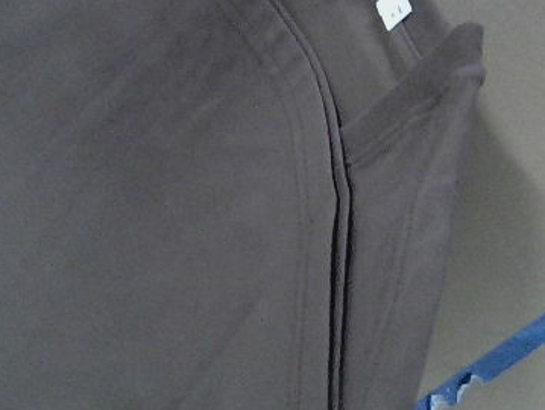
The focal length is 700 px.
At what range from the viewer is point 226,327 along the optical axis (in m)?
0.331

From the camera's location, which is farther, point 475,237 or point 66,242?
point 66,242

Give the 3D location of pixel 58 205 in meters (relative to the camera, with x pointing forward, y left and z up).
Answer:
(0.355, 0.107, 0.000)

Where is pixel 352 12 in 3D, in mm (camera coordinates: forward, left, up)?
(298, -35, 83)

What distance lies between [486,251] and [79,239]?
0.194 metres

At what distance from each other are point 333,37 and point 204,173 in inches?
3.44

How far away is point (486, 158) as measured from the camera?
0.288 meters

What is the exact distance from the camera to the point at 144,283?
1.128 ft

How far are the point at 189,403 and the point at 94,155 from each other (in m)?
0.128

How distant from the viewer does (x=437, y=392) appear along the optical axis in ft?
1.003

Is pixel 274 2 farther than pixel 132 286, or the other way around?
pixel 132 286

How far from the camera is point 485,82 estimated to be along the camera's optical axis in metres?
0.281

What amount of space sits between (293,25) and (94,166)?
4.77 inches

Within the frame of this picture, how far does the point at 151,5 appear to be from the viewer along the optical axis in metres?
0.326

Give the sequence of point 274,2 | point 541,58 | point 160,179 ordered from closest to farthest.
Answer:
point 541,58
point 274,2
point 160,179

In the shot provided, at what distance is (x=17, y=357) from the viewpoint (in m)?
0.372

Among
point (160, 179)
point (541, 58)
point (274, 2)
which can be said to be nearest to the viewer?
point (541, 58)

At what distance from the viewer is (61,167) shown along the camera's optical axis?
35.2 centimetres

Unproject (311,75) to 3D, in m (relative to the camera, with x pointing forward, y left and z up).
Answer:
(0.302, -0.017, 0.056)

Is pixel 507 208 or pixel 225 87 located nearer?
pixel 507 208

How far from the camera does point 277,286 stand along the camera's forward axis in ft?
1.045

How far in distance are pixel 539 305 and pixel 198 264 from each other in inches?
5.97

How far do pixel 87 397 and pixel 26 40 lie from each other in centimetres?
18.3
